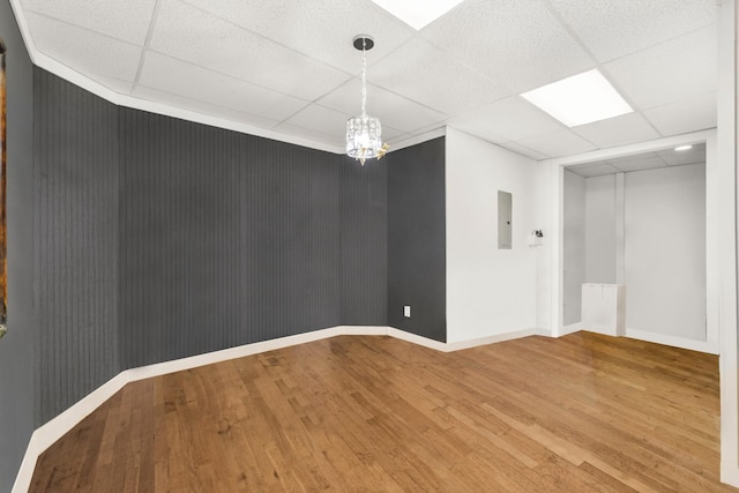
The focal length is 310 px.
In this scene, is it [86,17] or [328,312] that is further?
[328,312]

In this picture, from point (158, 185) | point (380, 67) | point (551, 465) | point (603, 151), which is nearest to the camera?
point (551, 465)

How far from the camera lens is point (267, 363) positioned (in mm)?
3383

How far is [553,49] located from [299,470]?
125 inches

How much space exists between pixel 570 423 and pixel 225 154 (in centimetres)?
406

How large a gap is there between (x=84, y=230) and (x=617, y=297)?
242 inches

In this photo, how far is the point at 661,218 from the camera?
4.73 m

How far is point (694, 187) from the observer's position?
14.6 ft

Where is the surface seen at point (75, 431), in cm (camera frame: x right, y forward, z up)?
(-206, 218, -130)

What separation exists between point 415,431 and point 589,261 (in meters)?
4.90

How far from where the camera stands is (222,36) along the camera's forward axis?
2.07 m

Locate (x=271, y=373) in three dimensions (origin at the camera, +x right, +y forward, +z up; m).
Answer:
(-0.98, 3.12, -1.28)

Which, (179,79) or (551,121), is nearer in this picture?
(179,79)

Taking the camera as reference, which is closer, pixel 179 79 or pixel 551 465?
pixel 551 465

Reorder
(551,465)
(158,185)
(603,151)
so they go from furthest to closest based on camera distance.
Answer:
(603,151), (158,185), (551,465)

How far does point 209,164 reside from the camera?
3365 mm

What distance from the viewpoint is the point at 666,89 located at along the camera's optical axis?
8.71ft

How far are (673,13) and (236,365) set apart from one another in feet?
14.5

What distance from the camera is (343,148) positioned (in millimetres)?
4430

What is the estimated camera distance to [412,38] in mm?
2072

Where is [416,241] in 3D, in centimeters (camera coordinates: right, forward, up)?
(62, 412, 6)

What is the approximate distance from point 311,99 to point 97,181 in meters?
1.99

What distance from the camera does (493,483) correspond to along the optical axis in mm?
1693
